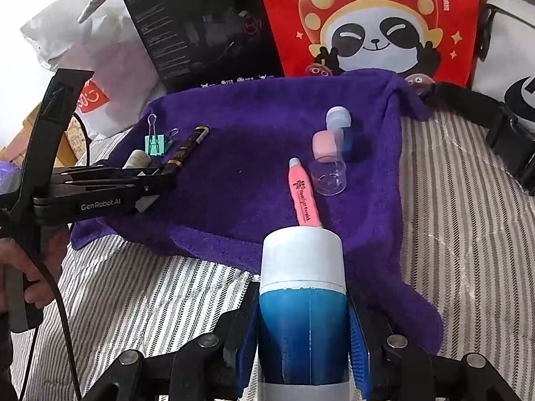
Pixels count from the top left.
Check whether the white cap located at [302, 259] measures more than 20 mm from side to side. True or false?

true

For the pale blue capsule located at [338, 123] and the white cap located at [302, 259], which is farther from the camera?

The pale blue capsule is further.

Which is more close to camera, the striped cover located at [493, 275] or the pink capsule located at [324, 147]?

That's the striped cover.

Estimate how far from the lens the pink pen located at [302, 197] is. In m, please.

Somewhere near 0.197 m.

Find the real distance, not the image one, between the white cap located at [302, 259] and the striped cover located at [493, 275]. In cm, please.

The distance is about 14.3 cm.

